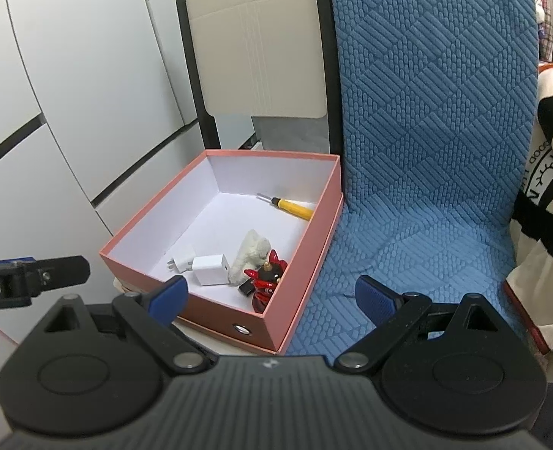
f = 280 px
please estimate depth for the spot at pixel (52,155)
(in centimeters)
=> Looks like 39.5 cm.
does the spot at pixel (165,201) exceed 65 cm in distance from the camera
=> No
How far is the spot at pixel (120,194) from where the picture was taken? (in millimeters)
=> The depth is 572 mm.
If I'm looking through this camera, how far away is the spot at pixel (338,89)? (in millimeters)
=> About 428 mm.
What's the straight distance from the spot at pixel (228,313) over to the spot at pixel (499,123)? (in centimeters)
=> Around 49.4 cm.
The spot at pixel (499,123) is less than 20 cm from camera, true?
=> No
